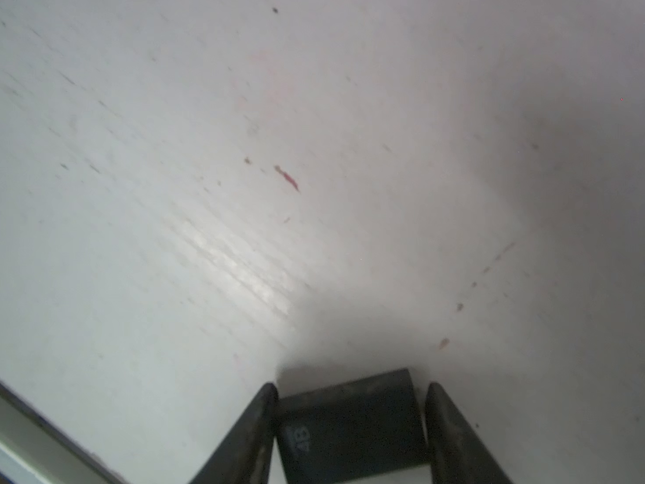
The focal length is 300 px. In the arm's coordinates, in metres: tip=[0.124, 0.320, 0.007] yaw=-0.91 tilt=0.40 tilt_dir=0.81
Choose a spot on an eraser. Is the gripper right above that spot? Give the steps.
Eraser: at (351, 431)
Spot straight below the gripper: (348, 401)
Offset right in the image ≈ 0.002 m
Offset up in the image ≈ -0.001 m
Image right, in the arm's axes = (cos(yaw), sin(yaw)) = (cos(-0.91), sin(-0.91)) = (0.614, -0.790)
Image up, in the arm's axes = (-sin(yaw), cos(yaw)) = (0.790, 0.614)
Move = offset right × image right + offset up × image up = 0.002 × (0.614, -0.790) + (-0.001) × (0.790, 0.614) = (0.000, -0.002) m
Goal = tip + move = (0.124, 0.320) + (0.000, -0.002) = (0.124, 0.318) m
Distance to move = √(0.000² + (-0.002)²) = 0.002 m
Lined up (within 0.02 m)? 0.002 < 0.02, so yes
